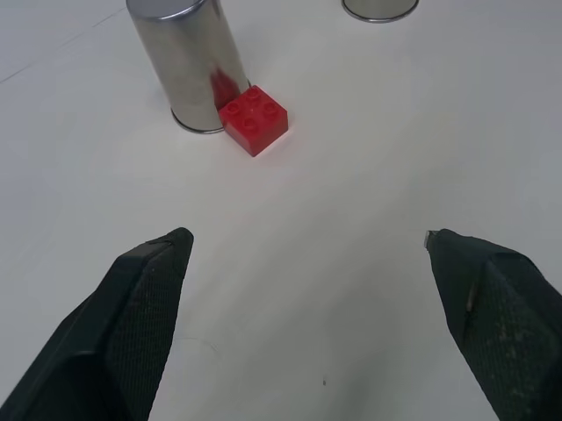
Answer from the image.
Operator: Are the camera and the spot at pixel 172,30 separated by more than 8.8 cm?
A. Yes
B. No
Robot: A. Yes
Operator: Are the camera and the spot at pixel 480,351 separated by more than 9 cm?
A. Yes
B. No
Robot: B. No
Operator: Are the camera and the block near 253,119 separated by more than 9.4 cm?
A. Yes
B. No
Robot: A. Yes
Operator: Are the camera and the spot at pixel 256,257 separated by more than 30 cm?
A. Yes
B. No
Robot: B. No
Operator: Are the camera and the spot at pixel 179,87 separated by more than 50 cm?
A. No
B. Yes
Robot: A. No
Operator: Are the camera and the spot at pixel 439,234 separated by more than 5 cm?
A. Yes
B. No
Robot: A. Yes
